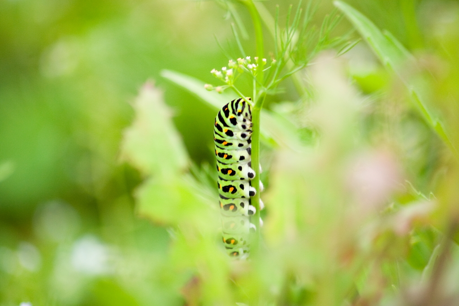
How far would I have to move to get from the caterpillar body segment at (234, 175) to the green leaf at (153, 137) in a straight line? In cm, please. 5.2
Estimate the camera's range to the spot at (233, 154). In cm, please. 15.3
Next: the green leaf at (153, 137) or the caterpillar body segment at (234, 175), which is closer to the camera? green leaf
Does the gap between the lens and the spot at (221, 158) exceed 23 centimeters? no
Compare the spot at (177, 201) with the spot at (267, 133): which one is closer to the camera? spot at (177, 201)
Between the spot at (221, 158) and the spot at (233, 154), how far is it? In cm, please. 0.9
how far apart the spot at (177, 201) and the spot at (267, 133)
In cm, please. 6.0
